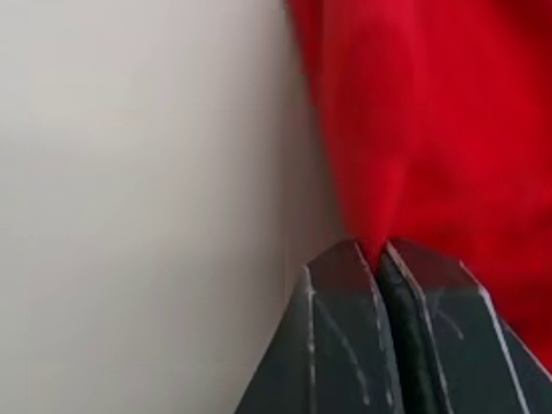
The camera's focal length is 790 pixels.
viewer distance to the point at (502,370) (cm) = 6.8
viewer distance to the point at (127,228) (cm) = 11.2
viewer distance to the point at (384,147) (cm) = 11.8
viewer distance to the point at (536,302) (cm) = 12.0
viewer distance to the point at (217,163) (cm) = 12.6
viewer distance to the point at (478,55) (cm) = 18.1
